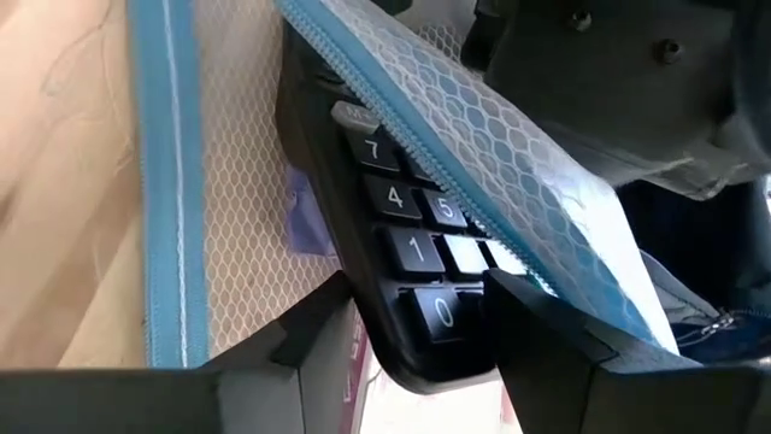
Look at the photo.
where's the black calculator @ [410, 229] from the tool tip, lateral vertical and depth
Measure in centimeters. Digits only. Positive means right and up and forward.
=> [-0.4, 1.7, -0.2]
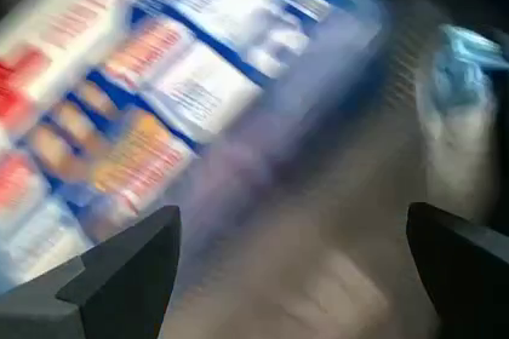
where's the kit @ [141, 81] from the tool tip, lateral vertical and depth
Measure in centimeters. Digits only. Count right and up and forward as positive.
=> [-5.2, 3.2, 4.0]
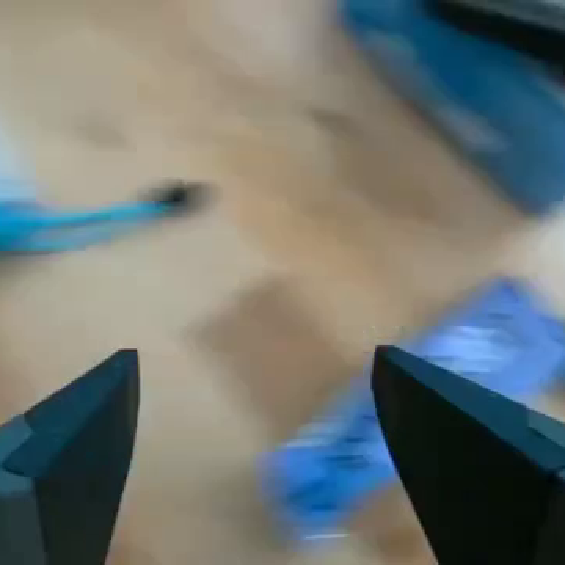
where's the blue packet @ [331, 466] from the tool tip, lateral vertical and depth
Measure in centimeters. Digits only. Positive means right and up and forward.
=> [2.9, -6.0, 4.0]
